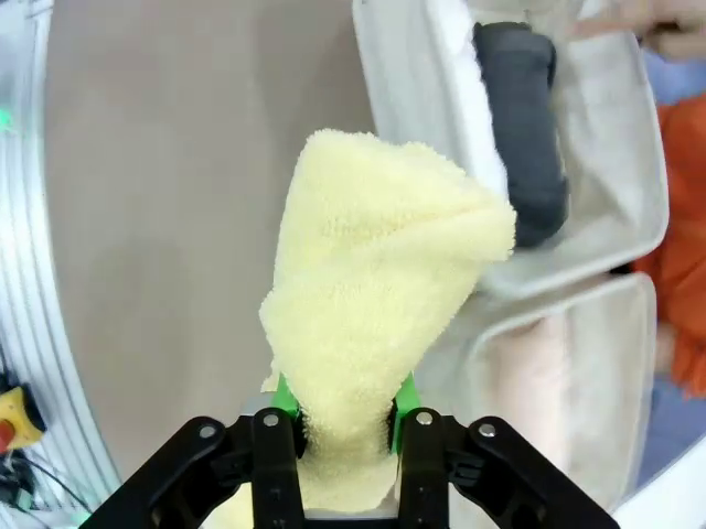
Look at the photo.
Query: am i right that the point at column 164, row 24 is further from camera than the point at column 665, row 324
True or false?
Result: False
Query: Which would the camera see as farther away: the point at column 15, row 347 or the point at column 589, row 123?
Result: point at column 15, row 347
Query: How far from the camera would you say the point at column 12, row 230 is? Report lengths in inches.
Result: 15.7
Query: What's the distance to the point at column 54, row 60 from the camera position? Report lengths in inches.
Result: 10.7
